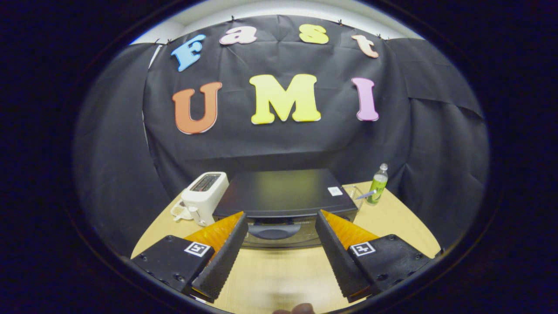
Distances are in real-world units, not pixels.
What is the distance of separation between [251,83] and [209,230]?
73.2 cm

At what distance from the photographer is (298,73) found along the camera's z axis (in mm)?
611

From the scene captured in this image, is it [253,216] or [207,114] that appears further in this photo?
[207,114]

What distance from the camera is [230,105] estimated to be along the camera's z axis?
618 millimetres

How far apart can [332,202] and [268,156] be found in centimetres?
46.3

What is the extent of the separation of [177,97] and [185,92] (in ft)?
0.19

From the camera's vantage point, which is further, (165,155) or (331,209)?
(165,155)

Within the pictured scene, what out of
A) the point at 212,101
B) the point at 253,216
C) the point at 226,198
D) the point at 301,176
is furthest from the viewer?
the point at 212,101

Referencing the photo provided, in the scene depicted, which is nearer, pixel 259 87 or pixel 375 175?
pixel 375 175

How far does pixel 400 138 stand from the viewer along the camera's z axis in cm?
72.7

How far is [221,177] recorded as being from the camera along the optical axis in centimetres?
51.0

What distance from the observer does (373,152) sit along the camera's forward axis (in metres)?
0.74

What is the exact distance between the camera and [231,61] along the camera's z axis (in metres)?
0.55

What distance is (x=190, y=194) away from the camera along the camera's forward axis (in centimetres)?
36.7

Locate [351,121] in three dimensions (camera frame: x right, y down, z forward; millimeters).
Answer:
(374, -237, 675)

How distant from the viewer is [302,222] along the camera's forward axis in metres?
0.26

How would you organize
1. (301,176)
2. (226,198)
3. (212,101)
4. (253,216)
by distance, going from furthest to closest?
(212,101), (301,176), (226,198), (253,216)

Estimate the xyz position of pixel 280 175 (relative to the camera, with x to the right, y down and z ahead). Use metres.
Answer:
(-0.009, 0.058, 0.440)

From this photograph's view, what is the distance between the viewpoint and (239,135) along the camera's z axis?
0.66 metres

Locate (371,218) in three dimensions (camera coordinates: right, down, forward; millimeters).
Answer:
(338, 260, 408)

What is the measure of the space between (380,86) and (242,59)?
0.87 m

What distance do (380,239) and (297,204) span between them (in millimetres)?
239

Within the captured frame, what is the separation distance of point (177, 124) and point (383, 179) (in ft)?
3.41
